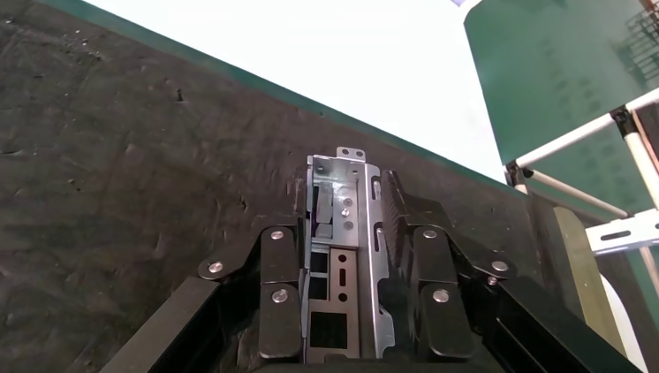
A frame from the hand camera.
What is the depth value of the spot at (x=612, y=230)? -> 16.4 inches
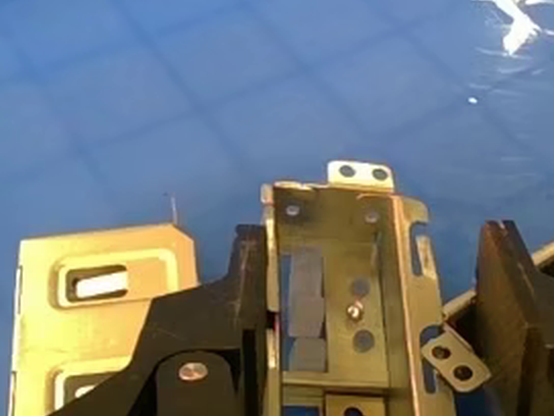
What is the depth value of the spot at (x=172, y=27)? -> 13.2 inches
